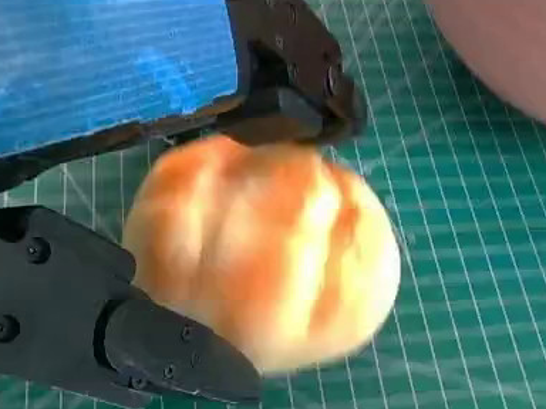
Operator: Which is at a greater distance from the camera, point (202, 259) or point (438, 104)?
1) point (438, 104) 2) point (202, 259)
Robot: 1
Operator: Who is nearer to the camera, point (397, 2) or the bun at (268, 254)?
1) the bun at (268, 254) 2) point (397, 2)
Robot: 1
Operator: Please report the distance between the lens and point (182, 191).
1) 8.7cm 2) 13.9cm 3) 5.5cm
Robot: 2
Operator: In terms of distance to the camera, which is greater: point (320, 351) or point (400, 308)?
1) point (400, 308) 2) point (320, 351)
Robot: 1
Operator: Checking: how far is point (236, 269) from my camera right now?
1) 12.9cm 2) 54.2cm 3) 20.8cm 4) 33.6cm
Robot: 1
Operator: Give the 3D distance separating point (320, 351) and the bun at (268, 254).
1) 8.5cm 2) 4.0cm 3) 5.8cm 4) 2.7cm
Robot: 4
